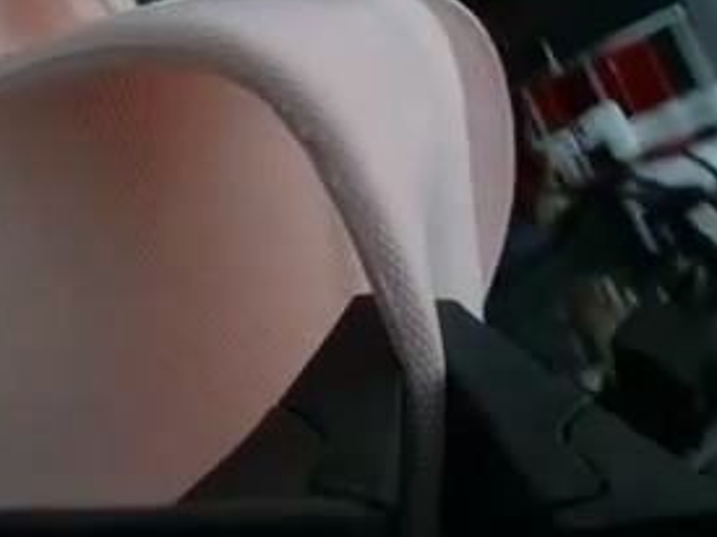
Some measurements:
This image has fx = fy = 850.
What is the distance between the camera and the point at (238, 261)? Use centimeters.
Around 14.8 cm.
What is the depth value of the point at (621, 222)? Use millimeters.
Around 791 mm.
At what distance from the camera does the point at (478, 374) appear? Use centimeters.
Around 8.4 cm.
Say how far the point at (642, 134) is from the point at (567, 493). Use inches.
Around 96.6 in.
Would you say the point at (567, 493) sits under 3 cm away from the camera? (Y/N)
N.
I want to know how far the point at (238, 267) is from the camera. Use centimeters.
Around 14.8 cm.
